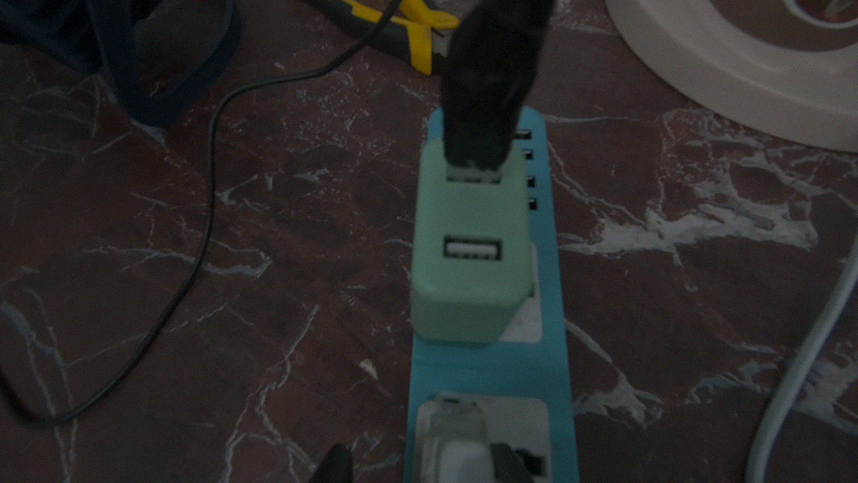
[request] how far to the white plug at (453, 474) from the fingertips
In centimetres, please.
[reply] 2.4cm
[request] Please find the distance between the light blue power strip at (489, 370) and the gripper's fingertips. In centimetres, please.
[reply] 3.2cm
